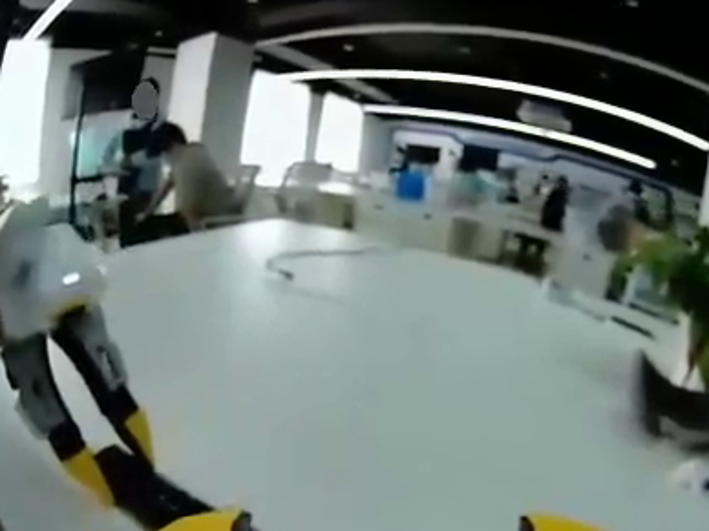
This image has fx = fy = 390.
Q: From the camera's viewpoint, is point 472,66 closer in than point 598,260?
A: no
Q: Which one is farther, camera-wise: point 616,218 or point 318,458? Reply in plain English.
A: Between point 616,218 and point 318,458, the more distant from the lens is point 616,218.
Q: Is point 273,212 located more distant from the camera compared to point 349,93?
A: no
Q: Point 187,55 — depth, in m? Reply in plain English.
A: In camera coordinates, point 187,55 has a depth of 3.34 metres.
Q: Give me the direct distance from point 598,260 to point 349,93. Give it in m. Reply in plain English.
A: The distance separating point 598,260 and point 349,93 is roughly 4.15 metres.
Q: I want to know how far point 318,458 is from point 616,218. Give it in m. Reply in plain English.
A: Taking depth into account, point 318,458 and point 616,218 are 3.27 metres apart.
